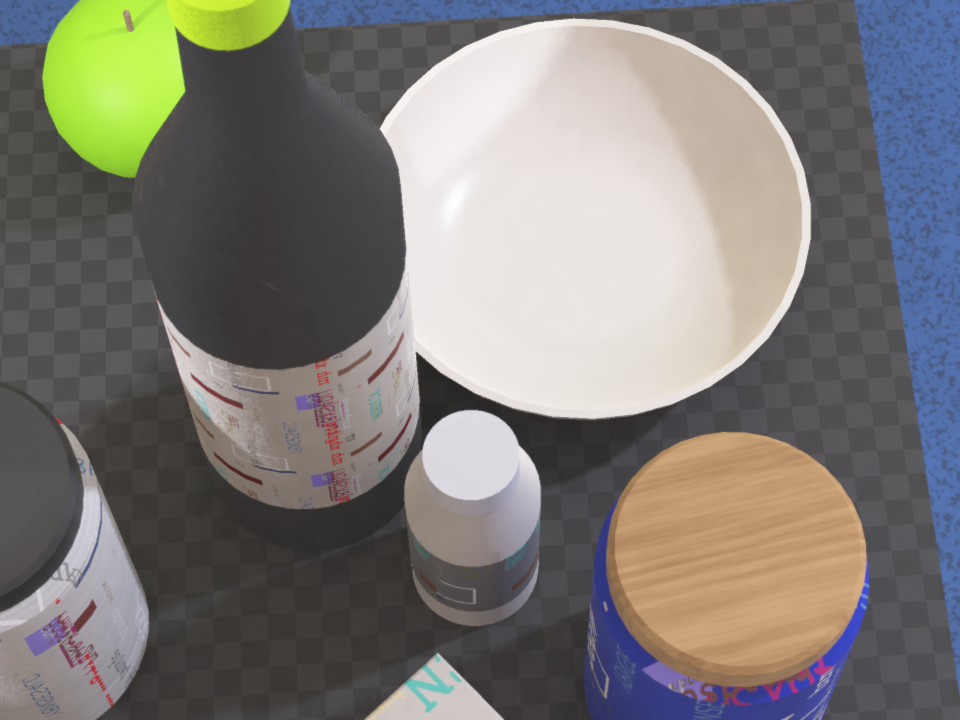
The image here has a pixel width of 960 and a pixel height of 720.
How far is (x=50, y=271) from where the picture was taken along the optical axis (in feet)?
2.82

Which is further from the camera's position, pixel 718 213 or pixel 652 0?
pixel 652 0

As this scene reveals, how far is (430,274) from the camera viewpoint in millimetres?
845

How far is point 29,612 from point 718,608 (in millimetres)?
200

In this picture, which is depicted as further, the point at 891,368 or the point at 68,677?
the point at 891,368

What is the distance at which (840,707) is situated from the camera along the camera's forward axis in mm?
786

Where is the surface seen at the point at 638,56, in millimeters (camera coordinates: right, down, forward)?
(58, -112, 863)

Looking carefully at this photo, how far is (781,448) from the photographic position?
68.4 cm

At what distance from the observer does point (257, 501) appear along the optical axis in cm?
77.9

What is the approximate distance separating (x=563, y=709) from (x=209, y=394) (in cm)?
17.2

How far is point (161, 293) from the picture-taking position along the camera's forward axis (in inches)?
26.28

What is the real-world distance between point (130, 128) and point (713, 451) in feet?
0.86

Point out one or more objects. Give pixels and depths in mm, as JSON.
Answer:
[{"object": "bowl", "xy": [594, 218], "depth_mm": 862}, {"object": "bottle", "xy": [282, 281], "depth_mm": 636}]

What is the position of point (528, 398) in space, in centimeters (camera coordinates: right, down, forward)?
(1.7, 1.3, 81.2)

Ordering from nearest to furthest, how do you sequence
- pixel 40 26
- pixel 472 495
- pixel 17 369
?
pixel 472 495
pixel 17 369
pixel 40 26

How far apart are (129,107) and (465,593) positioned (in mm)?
210

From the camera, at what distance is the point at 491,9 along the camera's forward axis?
1931mm

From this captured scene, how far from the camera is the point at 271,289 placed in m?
0.64
